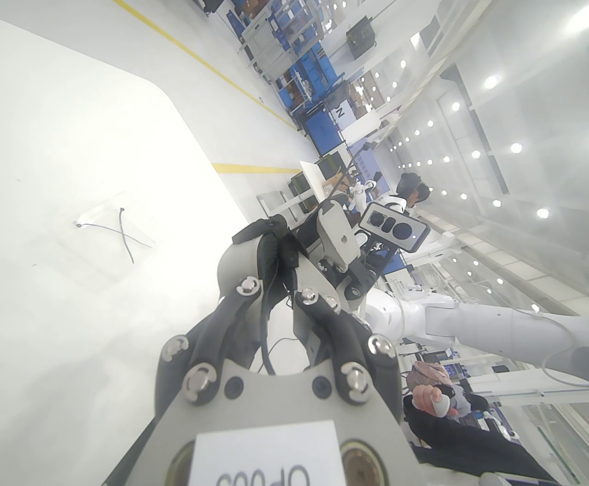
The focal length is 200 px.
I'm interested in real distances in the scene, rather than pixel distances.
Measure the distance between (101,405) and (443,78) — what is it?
293.23 inches

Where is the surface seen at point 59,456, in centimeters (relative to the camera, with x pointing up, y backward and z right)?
(-20.5, -19.6, -21.4)

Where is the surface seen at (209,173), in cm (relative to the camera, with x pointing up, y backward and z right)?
(19.3, -58.4, -21.1)

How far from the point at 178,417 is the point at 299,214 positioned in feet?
10.63

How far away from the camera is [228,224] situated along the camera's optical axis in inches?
22.20

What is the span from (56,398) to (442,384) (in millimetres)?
4180

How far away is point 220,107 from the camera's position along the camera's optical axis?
248.7 cm

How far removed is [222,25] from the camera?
3831mm

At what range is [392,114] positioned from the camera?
20.446 ft

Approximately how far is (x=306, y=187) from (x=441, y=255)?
210.90 inches

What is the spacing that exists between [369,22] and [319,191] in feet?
17.73

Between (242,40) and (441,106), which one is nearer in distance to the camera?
(242,40)

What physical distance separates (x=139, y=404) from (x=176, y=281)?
173 millimetres

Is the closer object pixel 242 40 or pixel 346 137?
pixel 242 40

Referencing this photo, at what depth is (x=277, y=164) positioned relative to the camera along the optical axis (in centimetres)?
341.5

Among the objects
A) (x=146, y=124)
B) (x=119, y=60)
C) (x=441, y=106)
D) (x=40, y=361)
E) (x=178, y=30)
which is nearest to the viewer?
(x=40, y=361)

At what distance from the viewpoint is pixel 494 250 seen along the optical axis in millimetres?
5414

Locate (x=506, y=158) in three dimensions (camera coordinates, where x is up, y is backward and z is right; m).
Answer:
(1.765, -4.349, 4.738)

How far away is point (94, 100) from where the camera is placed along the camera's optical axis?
378mm

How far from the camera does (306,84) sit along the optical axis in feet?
17.24

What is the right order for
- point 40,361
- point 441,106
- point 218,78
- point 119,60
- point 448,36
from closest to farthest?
point 40,361 → point 119,60 → point 218,78 → point 448,36 → point 441,106

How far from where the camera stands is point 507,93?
3.84 metres

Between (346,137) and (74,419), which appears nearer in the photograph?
(74,419)
